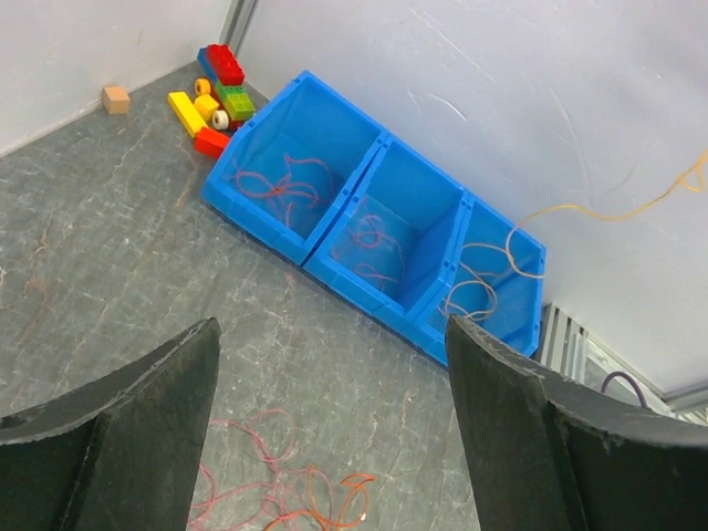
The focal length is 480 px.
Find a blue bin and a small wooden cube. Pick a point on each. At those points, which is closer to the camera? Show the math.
Blue bin: at (287, 174), depth ≈ 71.3 cm
Small wooden cube: at (114, 93), depth ≈ 61.3 cm
Comparison: 61.3 < 71.3
Closer to the camera: small wooden cube
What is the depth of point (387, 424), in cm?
58.0
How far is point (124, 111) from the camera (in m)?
0.631
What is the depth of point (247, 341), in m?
0.549
